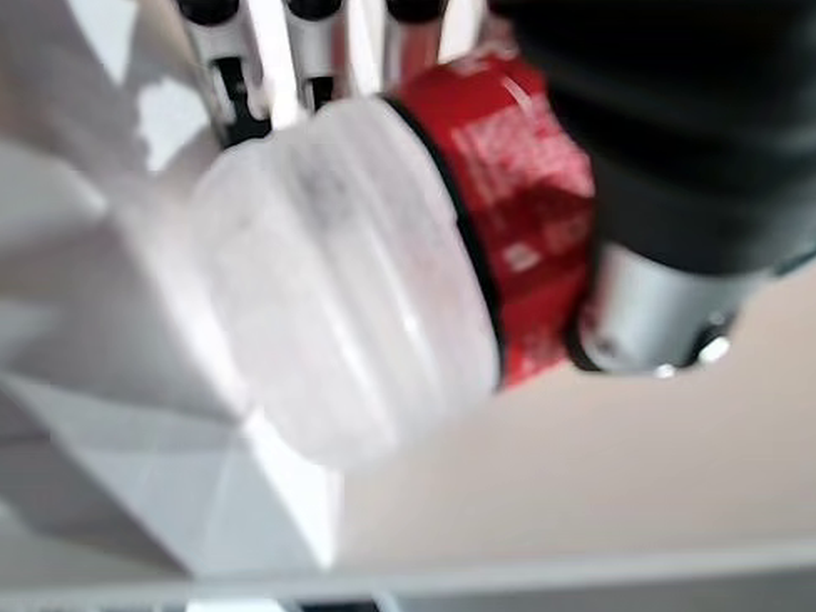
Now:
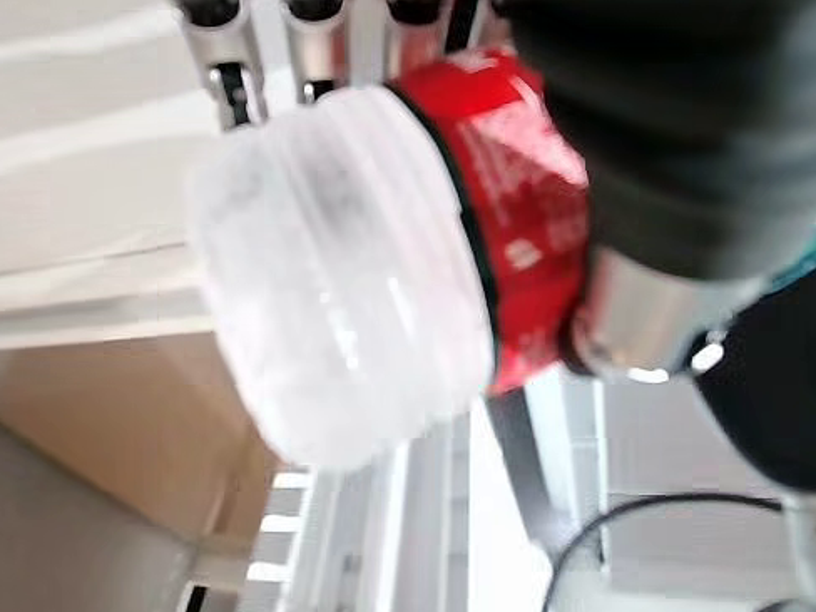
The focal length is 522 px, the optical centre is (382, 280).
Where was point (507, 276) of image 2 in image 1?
moved
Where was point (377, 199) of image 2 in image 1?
moved
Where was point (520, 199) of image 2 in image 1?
moved
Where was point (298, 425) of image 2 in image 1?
moved
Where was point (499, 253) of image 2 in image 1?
moved
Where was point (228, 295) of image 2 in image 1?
moved
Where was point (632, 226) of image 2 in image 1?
on the gripper
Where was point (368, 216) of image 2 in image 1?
moved
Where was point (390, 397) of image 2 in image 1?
moved
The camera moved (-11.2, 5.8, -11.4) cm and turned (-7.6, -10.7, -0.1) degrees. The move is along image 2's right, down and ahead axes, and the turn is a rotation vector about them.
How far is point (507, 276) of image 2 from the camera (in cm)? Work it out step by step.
Match in image 1: it moved, so can't triangulate
Depth by eye ≈ 9.3 cm
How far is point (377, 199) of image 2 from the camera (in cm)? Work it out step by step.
Match in image 1: it moved, so can't triangulate
Depth by eye ≈ 9.0 cm
